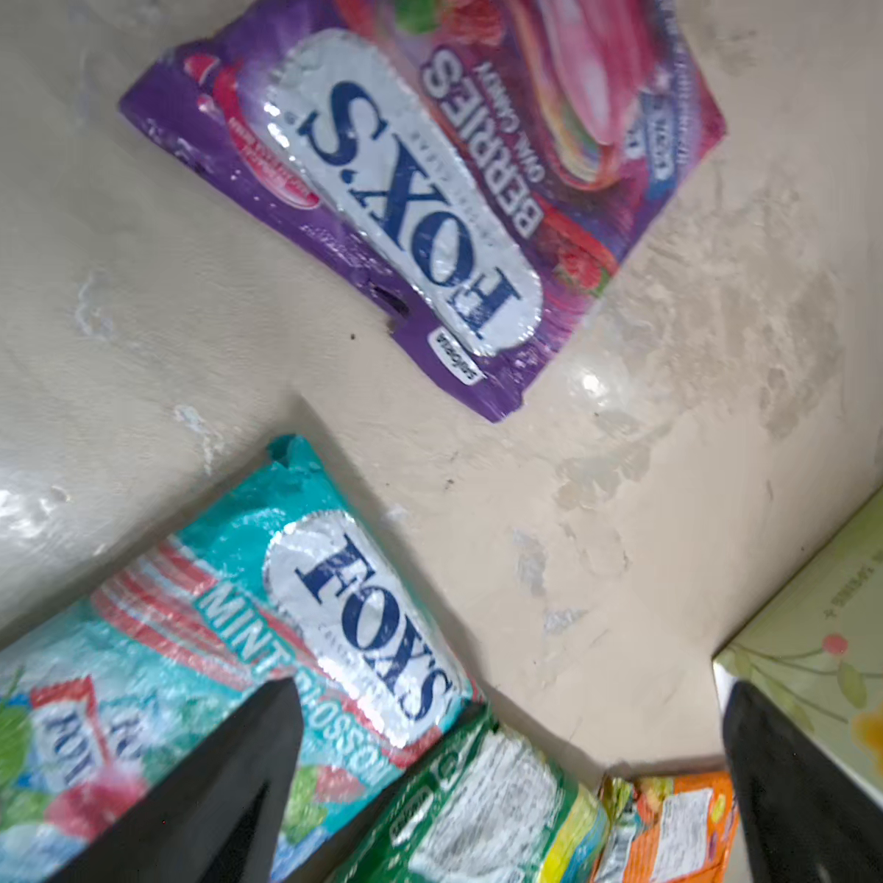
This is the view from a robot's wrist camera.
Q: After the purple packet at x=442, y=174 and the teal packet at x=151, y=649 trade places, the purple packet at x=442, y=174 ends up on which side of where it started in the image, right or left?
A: left
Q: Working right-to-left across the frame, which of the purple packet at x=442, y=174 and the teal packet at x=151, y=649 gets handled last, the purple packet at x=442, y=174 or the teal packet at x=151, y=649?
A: the teal packet
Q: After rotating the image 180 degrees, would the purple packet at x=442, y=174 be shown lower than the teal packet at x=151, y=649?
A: yes
